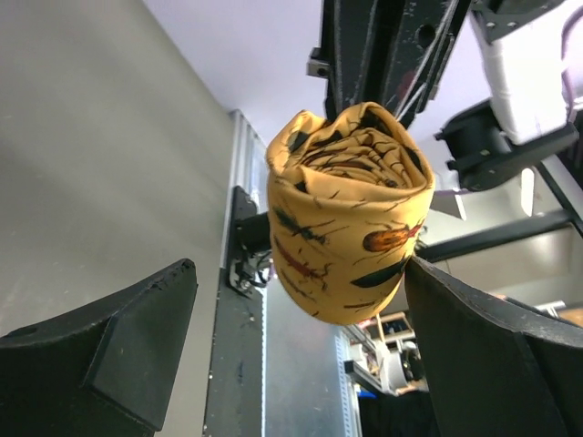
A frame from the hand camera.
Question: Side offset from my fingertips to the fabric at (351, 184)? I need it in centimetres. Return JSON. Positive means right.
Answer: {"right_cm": 1.6}

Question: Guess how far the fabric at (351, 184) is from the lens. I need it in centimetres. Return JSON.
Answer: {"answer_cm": 10.8}

